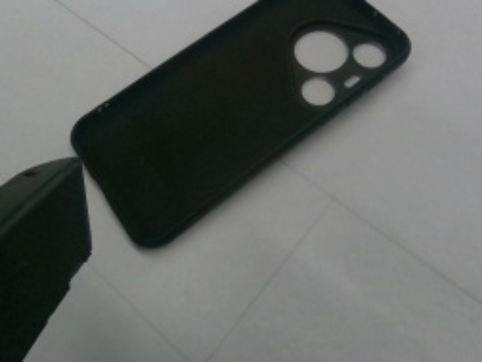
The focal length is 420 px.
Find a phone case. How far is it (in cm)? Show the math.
Pixel: (173, 144)
Edge pixels: (106, 193), (367, 6)
Apparent size = √((367 - 106)² + (193 - 6)²) = 321 px
Physical size ≈ 16.9 cm
Depth = focal length · physical size / apparent size = 420 · 16.9 / 321 = 22.1 cm
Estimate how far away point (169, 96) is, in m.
0.216
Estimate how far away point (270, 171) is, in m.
0.199
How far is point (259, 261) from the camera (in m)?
0.183
